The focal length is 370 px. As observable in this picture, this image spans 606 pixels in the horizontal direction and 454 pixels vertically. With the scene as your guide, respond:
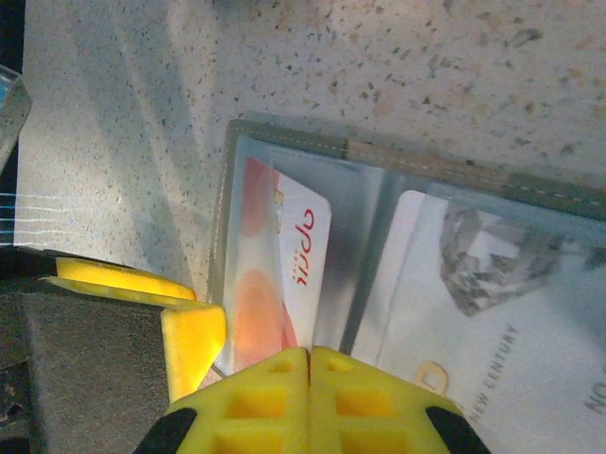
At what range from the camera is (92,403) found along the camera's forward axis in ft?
0.34

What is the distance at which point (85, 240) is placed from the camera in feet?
0.93

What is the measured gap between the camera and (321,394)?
0.220ft

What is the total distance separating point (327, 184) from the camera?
0.11m

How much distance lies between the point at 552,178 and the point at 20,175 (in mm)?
552

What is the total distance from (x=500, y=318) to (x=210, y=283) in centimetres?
11.7

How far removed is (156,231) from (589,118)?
188 millimetres

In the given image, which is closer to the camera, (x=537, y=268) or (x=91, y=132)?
(x=537, y=268)

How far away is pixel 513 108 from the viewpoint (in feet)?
0.27

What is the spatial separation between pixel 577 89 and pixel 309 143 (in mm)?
71

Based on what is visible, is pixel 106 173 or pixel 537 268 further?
pixel 106 173

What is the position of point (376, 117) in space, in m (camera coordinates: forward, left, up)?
(0.107, -0.021, 0.033)

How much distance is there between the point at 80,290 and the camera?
108 mm

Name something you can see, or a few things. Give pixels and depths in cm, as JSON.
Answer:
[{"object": "pale credit card", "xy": [301, 248], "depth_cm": 11.4}]

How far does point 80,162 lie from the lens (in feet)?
0.95

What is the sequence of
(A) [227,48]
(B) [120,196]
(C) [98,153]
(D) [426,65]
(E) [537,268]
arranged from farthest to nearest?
1. (C) [98,153]
2. (B) [120,196]
3. (A) [227,48]
4. (D) [426,65]
5. (E) [537,268]

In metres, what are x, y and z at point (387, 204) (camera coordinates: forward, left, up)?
(0.093, -0.021, 0.007)

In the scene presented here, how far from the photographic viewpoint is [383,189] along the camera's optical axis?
9.4cm
